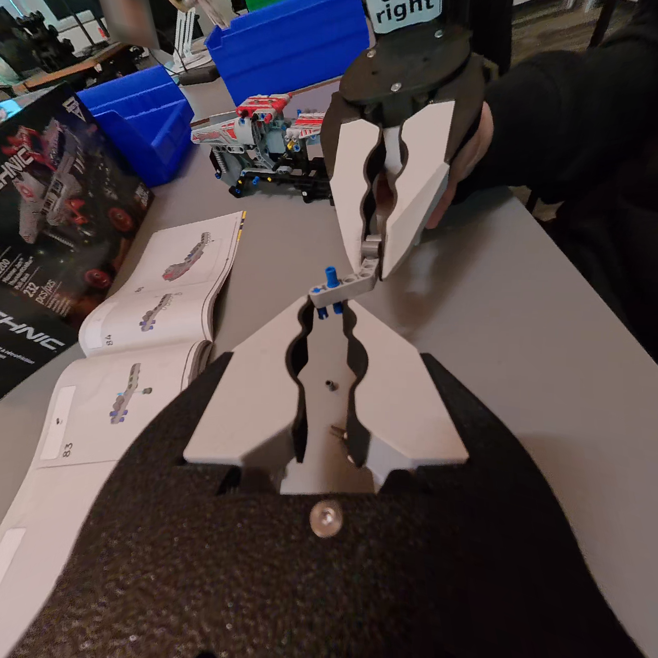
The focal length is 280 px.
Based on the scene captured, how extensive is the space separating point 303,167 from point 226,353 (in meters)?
0.29

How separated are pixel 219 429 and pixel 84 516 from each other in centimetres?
19.0

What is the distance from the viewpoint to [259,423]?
0.235ft

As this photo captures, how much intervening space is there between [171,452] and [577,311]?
23.7cm

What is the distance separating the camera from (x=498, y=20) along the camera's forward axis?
64.0cm

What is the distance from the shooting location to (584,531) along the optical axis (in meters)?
0.13

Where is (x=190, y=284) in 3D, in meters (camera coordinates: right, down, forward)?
(-0.138, -0.044, 0.274)

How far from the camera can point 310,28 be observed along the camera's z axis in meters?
0.49

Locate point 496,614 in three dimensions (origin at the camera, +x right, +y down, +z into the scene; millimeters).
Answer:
(24, 41, 40)

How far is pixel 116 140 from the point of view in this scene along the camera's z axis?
380 millimetres

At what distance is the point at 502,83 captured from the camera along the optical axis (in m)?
0.22

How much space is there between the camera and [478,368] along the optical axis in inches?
6.97

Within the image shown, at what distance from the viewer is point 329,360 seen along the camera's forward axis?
0.20 m

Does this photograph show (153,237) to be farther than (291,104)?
No

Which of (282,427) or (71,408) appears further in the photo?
(71,408)

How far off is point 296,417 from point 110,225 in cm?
39.2

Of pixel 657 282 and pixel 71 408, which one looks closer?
pixel 657 282

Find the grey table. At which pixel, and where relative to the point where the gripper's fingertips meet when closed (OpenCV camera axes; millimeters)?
(498,320), offset (118, 9, 40)

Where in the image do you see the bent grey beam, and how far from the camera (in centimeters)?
(351,281), 13.2 centimeters
